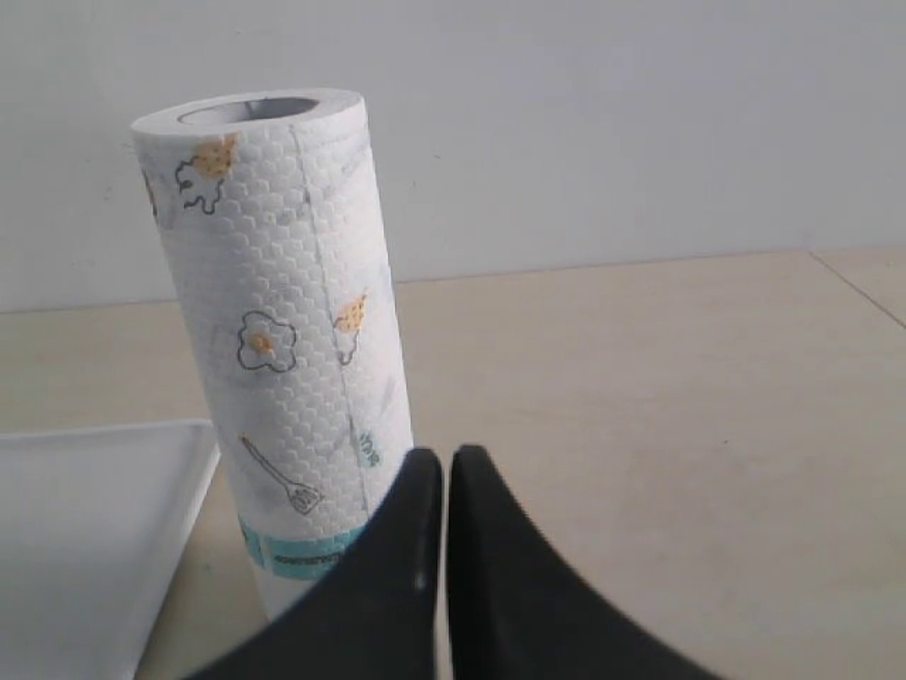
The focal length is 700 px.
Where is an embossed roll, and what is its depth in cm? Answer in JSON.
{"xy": [262, 184], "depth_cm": 22.2}
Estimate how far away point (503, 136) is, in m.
0.64
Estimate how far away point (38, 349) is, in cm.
64.4
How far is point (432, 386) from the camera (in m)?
0.53
